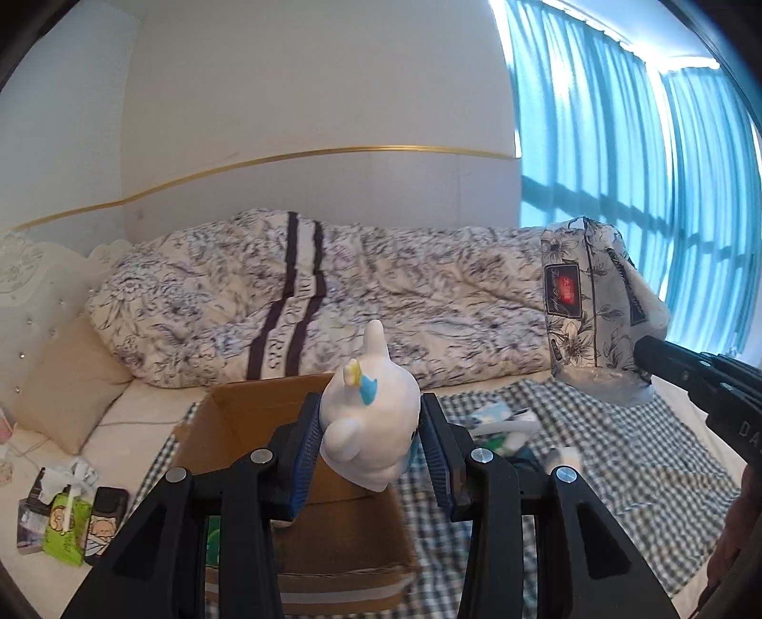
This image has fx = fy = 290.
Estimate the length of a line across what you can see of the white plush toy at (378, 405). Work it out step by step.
Physical size ≈ 3.4 cm
Endpoints: (323, 394), (418, 414)
Size in the image = √((418 − 323)² + (414 − 394)²) = 97 px
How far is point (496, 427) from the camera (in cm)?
42.6
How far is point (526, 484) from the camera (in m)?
0.066
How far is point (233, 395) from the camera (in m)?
0.380
